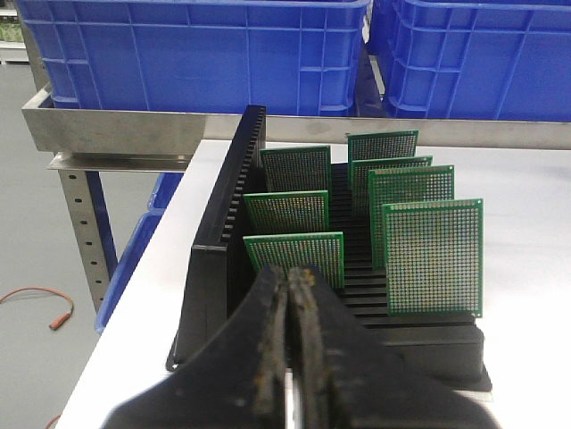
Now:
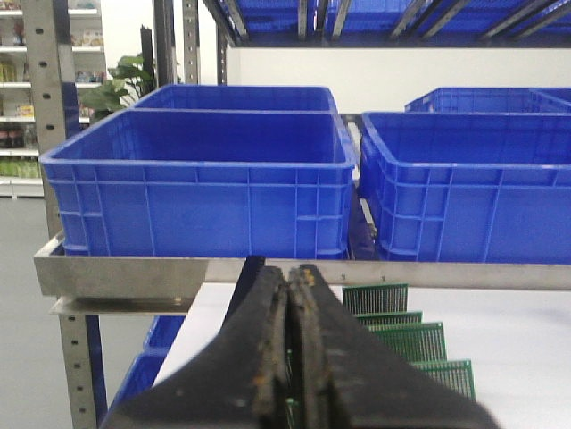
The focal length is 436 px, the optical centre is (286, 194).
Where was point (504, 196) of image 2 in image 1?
[529, 44]
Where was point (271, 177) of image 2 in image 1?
[272, 19]
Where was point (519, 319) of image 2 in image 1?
[526, 175]
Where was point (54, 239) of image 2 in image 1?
[42, 90]
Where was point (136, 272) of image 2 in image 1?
[131, 126]
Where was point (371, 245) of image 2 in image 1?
[378, 102]
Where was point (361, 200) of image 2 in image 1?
[370, 56]
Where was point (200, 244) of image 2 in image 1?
[196, 98]
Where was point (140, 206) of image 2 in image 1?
[128, 52]
